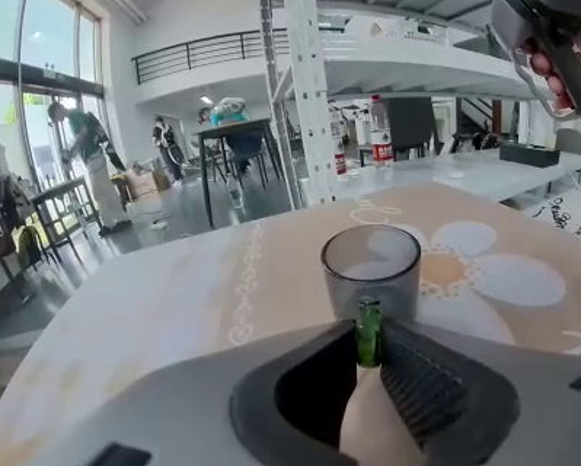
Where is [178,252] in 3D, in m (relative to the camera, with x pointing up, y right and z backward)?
(-0.028, -0.156, -0.311)

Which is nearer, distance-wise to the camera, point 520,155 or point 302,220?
point 302,220

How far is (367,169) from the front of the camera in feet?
3.075

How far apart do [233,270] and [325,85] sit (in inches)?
12.15

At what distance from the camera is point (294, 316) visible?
15.9cm

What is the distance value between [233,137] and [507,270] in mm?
2699

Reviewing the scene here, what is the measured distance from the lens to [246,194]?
268.5 cm

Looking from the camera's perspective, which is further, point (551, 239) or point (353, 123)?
point (353, 123)

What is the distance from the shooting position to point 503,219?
0.172m

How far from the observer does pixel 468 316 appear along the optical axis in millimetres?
105

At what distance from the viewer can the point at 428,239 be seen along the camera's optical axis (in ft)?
0.619

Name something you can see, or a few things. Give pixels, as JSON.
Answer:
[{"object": "cup", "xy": [370, 270]}]

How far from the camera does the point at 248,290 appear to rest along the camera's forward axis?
0.201 meters

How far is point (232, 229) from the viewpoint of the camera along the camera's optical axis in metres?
0.338

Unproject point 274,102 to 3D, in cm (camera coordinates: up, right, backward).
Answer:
(50.8, -8.8, -80.7)

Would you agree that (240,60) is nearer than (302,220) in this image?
No

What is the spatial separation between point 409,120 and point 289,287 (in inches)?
52.46

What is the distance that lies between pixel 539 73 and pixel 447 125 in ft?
13.128
